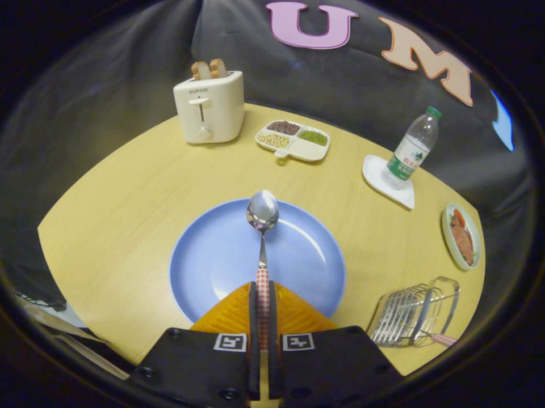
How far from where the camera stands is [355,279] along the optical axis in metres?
0.223

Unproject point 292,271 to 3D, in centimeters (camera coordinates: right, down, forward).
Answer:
(2.6, 9.6, 21.8)

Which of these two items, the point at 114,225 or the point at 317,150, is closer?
the point at 114,225

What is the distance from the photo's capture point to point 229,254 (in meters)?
0.224

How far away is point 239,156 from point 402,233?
0.361 m

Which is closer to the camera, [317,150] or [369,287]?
[369,287]

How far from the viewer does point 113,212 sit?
254 millimetres

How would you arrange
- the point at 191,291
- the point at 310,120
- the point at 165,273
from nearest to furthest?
the point at 191,291, the point at 165,273, the point at 310,120

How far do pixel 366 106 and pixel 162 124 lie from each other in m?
0.647

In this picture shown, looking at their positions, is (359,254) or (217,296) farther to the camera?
(359,254)

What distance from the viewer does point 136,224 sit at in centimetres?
24.6

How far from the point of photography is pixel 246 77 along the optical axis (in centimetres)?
52.7

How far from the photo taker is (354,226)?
0.279 m

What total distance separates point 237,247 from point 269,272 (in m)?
0.055

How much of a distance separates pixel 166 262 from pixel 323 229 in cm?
22.3

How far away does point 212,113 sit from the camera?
1.013ft

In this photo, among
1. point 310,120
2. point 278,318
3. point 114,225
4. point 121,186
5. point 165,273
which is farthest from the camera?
point 310,120

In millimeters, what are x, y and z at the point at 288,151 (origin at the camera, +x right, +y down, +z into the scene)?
(32, -124, 364)

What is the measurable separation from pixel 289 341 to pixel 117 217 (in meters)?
0.348

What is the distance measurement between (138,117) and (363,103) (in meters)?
0.855

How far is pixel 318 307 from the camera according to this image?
181mm

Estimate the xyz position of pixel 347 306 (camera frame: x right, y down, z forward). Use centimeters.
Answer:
(10.3, 15.5, 19.8)

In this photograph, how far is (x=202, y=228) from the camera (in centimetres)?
22.8
